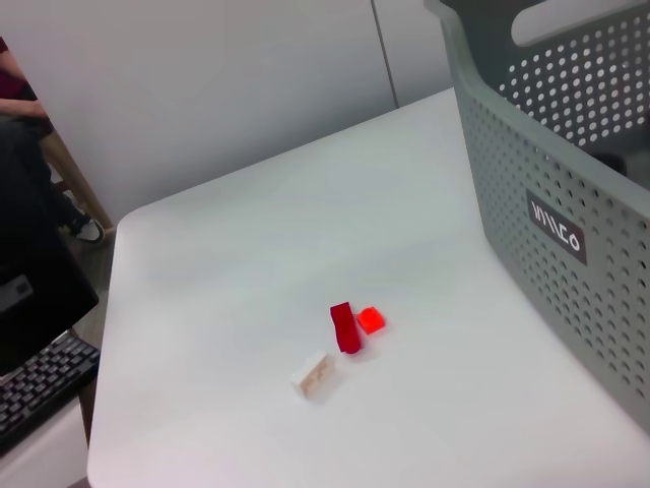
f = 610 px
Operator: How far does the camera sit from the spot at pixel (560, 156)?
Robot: 27.1 centimetres
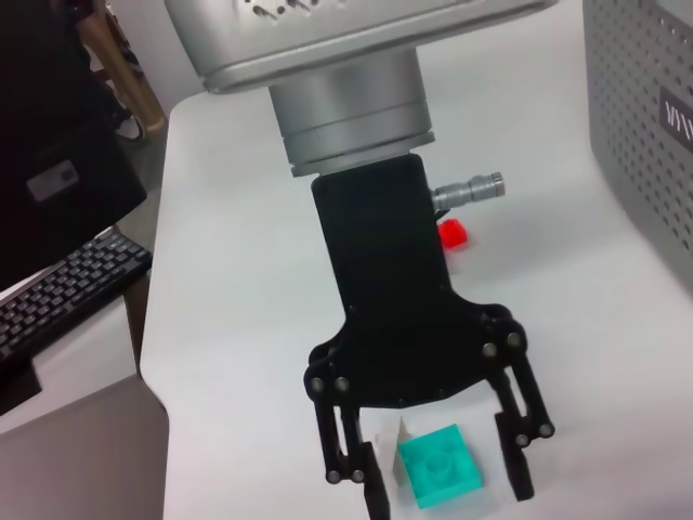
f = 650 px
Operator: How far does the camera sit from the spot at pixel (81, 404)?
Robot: 72.7 centimetres
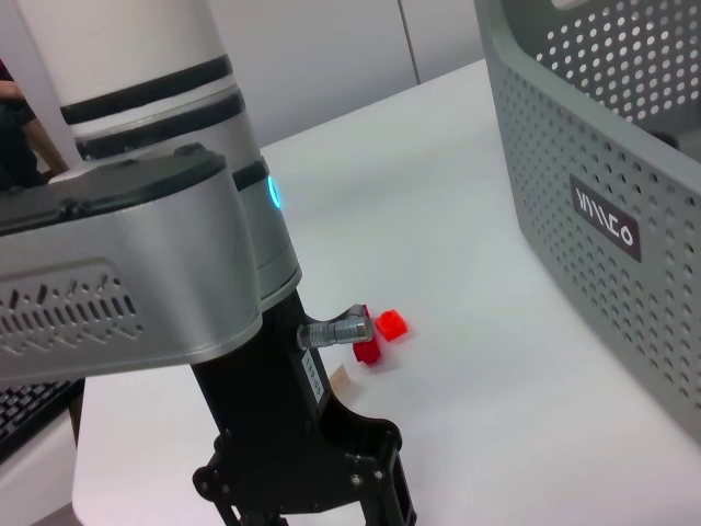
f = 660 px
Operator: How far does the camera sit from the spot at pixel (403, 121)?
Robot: 65.8 centimetres
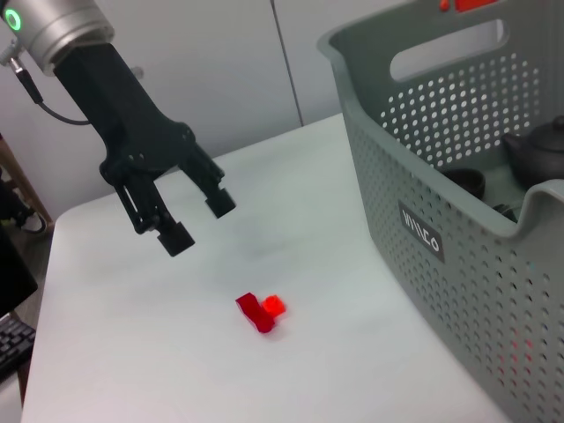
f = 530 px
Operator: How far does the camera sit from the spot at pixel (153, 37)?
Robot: 69.9 centimetres
